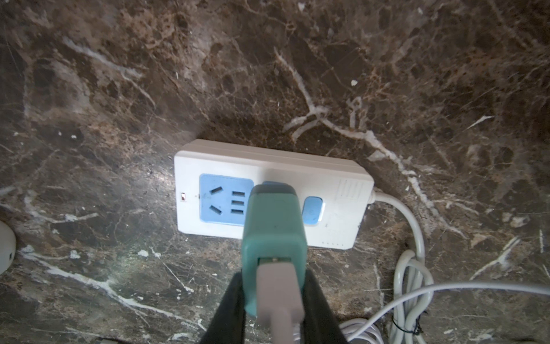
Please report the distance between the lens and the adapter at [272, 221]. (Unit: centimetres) Approximately 8.1 centimetres.
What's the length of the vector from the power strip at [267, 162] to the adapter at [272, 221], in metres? 0.047 metres
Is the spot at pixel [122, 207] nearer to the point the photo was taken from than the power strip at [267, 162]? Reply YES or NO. NO.
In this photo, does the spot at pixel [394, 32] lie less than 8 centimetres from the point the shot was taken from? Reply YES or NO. NO.
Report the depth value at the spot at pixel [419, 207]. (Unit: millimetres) Looks like 170 millimetres.
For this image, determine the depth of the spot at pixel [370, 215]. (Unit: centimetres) Looks like 17.2 centimetres.
